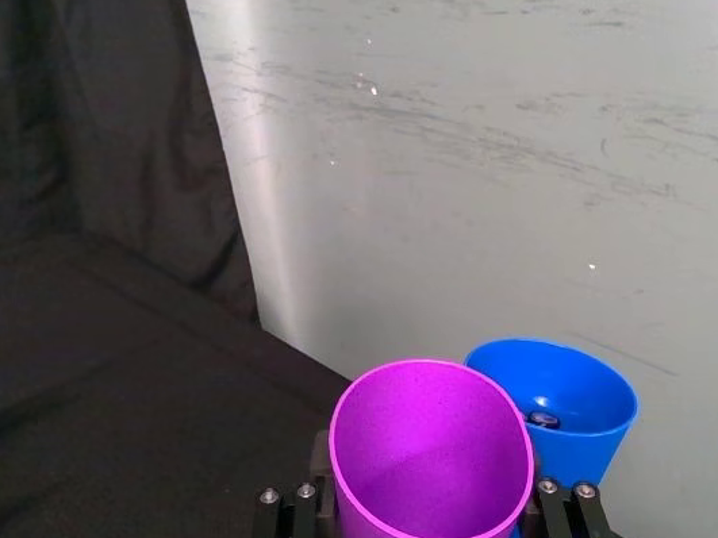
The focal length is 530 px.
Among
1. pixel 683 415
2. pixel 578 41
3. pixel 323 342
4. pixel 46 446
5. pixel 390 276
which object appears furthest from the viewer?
pixel 323 342

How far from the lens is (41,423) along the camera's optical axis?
1.409 feet

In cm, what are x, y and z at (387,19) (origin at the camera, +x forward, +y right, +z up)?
(63.5, 3.4, 29.7)

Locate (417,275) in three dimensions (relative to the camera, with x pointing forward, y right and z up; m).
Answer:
(0.756, 0.083, -0.009)

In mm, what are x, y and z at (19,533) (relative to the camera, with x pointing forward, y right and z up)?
(344, -217, -169)

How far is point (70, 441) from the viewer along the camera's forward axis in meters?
0.41

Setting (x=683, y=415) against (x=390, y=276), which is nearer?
(x=683, y=415)

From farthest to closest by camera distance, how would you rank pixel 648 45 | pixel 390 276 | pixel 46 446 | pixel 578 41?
pixel 390 276 → pixel 578 41 → pixel 648 45 → pixel 46 446

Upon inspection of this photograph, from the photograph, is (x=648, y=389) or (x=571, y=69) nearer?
(x=571, y=69)

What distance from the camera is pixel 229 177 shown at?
830mm

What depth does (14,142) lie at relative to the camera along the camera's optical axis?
0.69 m

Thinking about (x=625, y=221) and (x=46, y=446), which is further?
(x=625, y=221)

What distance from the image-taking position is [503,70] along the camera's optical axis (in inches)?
21.71

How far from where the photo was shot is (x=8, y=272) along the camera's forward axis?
65.2 cm

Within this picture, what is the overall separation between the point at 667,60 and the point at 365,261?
1.600 feet

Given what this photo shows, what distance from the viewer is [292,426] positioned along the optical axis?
421 millimetres

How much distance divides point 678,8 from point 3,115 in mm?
738

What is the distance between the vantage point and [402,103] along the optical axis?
0.66 meters

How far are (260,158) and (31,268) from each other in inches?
15.49

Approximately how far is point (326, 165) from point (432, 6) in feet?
0.95

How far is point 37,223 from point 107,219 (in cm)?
8.8

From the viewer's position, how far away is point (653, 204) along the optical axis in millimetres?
491

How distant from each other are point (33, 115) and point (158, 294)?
307 mm
